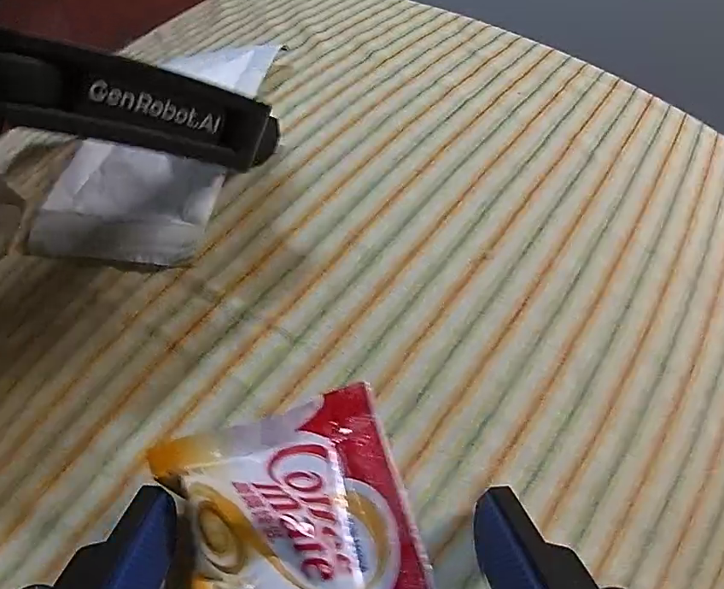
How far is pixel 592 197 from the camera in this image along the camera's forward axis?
20.6 cm

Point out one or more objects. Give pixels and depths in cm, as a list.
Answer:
- white pouch [126, 189]: 19.2 cm

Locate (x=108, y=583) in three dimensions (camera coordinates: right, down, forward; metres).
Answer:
(-0.046, 0.052, 0.077)

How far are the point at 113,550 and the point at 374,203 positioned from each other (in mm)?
153

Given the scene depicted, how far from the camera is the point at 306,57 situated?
266 millimetres

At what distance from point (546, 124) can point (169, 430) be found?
20.9cm

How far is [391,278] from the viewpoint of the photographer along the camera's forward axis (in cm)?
18.2

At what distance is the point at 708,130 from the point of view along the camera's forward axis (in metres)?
0.24

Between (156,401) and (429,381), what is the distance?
8.7 cm

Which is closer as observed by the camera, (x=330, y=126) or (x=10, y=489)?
(x=10, y=489)

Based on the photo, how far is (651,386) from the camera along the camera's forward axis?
6.28 inches

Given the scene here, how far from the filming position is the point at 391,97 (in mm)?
241

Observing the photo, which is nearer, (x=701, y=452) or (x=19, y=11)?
(x=701, y=452)

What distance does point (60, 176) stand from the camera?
21.3 centimetres

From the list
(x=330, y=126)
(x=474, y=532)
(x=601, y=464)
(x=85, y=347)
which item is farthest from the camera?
(x=330, y=126)

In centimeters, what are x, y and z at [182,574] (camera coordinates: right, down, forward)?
(-4.9, 7.6, 12.5)

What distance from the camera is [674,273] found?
0.19m

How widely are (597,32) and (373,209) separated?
17.51 inches
